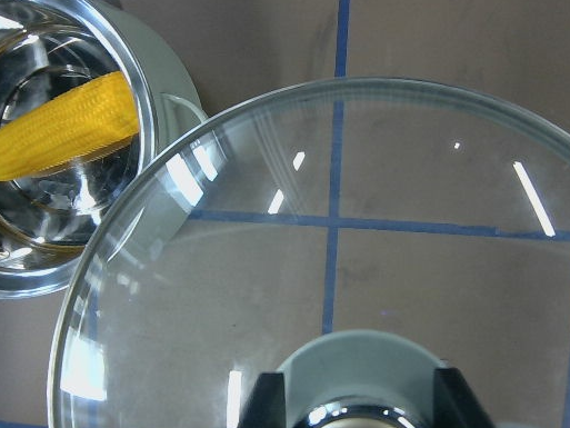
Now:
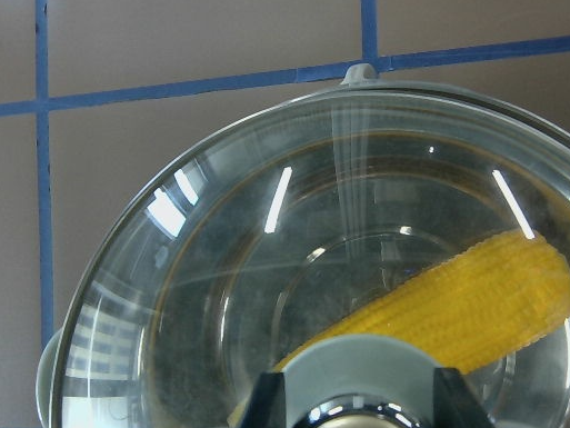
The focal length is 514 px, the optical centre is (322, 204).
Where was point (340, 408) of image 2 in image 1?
moved
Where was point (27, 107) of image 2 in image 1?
out of view
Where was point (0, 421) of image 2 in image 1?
out of view
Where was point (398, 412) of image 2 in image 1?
moved
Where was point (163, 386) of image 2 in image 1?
out of view
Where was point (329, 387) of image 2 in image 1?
moved
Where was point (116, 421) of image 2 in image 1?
out of view
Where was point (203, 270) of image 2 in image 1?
out of view
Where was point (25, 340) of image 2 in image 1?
out of view
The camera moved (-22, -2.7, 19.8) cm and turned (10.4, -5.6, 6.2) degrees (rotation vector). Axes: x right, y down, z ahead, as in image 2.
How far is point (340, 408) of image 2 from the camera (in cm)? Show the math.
In image 1: it moved, so can't triangulate
Depth by eye ≈ 14.2 cm
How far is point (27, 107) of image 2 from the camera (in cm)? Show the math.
In image 1: out of view, so can't triangulate
Depth by eye ≈ 38.1 cm
